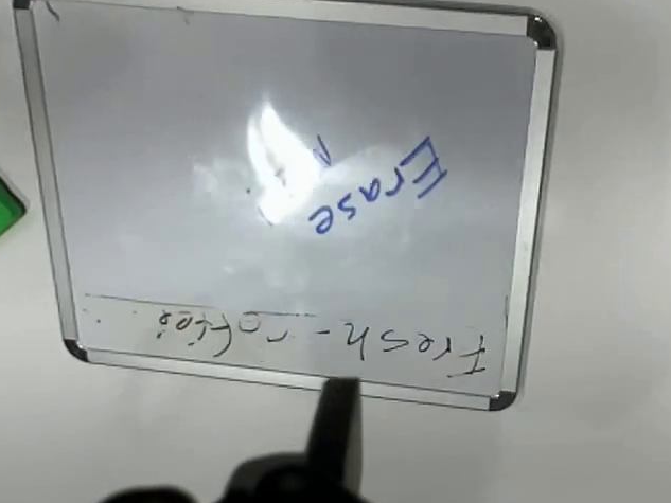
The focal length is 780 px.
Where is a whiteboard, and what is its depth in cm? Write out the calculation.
Pixel: (289, 140)
Edge pixels: (37, 162), (538, 213)
Apparent size = √((538 − 37)² + (213 − 162)²) = 504 px
Physical size ≈ 36.3 cm
Distance = focal length × physical size / apparent size = 780 × 36.3 / 504 = 56.2 cm
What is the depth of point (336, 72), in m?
0.512
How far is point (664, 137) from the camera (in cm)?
50.4
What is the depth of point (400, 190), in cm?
54.0
